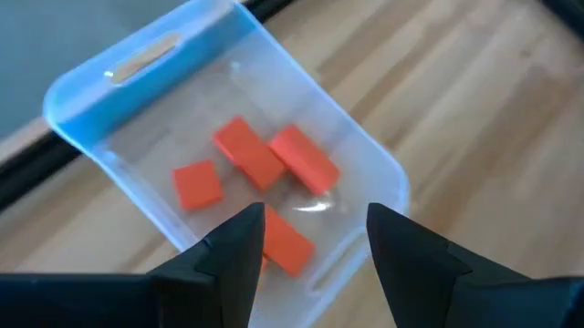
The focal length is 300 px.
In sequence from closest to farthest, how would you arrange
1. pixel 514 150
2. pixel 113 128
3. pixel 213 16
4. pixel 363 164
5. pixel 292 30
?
pixel 213 16 < pixel 113 128 < pixel 363 164 < pixel 292 30 < pixel 514 150

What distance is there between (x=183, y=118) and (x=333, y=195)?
149mm

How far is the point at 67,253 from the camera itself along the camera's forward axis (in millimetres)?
215

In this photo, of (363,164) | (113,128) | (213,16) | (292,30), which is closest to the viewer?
(213,16)

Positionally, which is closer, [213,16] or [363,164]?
[213,16]

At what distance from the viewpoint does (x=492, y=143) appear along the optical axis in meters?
0.323

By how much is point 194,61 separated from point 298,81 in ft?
0.323

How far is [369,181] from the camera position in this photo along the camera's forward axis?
280mm

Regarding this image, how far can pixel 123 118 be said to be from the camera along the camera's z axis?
0.239 m

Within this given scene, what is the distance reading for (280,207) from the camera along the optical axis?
0.842ft

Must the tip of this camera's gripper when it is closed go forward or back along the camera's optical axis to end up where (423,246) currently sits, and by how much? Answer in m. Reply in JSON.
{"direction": "back", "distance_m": 0.037}

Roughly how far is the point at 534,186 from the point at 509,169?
3.3cm

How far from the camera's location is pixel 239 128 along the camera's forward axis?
24.5 centimetres

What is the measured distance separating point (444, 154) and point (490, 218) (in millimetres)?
79

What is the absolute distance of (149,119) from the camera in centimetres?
25.1

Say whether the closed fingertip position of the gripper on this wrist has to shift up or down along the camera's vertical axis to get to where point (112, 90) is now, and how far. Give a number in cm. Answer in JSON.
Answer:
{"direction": "up", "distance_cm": 7.0}

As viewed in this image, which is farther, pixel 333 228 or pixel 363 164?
pixel 363 164

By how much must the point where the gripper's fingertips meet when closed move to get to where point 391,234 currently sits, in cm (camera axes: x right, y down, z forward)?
(1.9, 0.1, -2.2)

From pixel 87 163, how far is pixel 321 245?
0.664ft

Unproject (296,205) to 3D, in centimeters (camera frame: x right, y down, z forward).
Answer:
(0.2, 3.4, 26.0)

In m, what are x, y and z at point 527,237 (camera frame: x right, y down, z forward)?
(0.241, 0.073, 0.301)

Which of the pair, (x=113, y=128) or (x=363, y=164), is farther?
(x=363, y=164)

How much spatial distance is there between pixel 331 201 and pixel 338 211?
0.44 inches

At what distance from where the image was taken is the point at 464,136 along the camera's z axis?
318 mm

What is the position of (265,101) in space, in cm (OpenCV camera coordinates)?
(-2.6, -6.2, 27.8)

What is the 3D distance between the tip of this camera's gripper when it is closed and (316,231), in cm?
15.3

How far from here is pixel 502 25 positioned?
37.5cm
